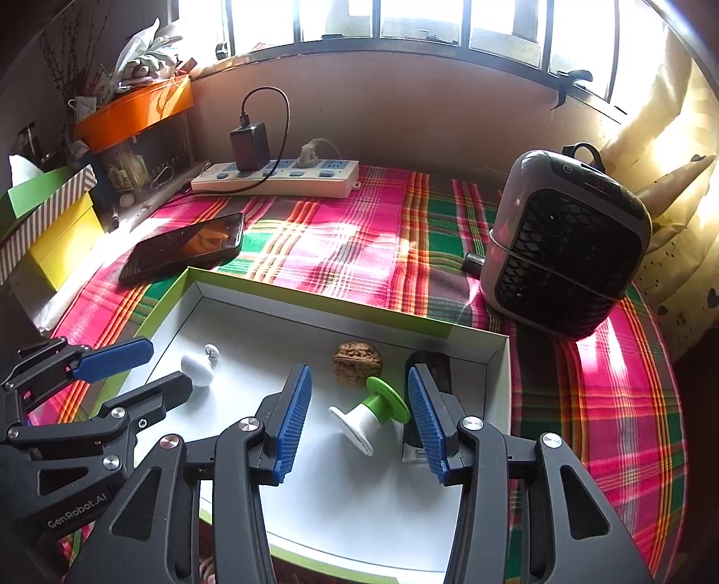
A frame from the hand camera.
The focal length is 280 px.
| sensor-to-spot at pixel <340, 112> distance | 38.8cm |
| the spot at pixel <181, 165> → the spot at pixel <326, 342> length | 53.0cm |
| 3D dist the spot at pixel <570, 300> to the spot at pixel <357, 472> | 17.9cm |
